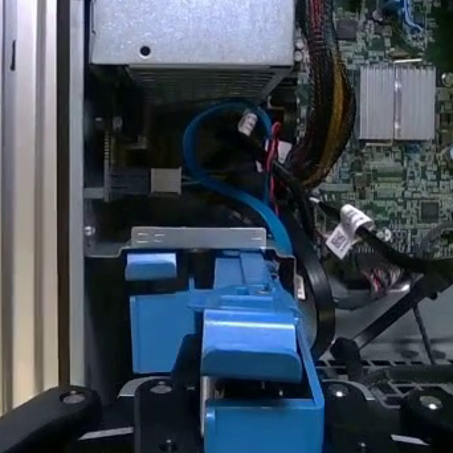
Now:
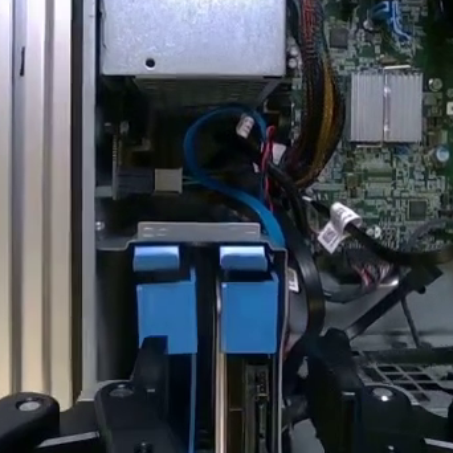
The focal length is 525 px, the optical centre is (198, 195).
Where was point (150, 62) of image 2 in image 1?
[145, 50]
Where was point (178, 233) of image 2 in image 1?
[175, 239]
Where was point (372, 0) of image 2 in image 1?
out of view
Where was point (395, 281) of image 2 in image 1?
[406, 286]
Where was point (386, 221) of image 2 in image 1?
[396, 224]
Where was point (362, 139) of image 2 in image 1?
[371, 137]
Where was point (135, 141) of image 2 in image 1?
[130, 138]
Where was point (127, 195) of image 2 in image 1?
[121, 197]
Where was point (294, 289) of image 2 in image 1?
[301, 297]
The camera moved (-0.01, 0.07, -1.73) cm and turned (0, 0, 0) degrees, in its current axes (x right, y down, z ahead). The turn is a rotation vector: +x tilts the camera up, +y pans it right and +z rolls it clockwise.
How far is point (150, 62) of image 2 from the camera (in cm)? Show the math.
In image 1: (145, 50)
Lens distortion: small
Corrected for the turn = (145, 50) rotated by (0, 0, 0) degrees = (145, 50)
Parallax in y = 50 - 62 = -12 px
Pixels from centre = 50 - 195 = -145 px
Depth = (focal length * move down - pixels from centre * move ahead) / parallax = (525 * 0.07 - (-145) * (-1.73)) / (-12) = (36.75 - 250.85) / (-12) = -214.1 / (-12) = 17.8 cm
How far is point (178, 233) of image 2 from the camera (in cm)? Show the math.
In image 1: (175, 239)
Lens distortion: small
Corrected for the turn = (175, 239) rotated by (0, 0, 0) degrees = (175, 239)
Parallax in y = 239 - 233 = 6 px, too small to triangulate
Estimated depth ~ 18.9 cm
